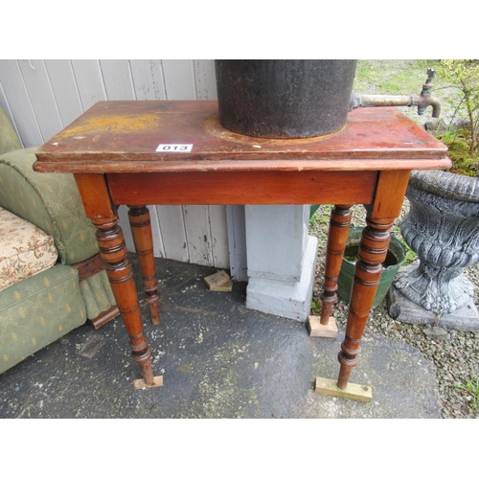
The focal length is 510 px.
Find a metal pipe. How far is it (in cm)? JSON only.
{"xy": [401, 99], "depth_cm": 112.6}
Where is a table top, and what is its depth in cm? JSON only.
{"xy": [229, 149], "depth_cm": 99.2}
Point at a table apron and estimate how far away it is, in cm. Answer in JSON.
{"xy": [243, 188], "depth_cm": 103.5}
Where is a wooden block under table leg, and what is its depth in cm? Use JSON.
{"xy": [345, 392], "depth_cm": 135.8}
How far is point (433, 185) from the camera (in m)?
1.35
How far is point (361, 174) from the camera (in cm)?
100.8
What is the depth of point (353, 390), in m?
1.36
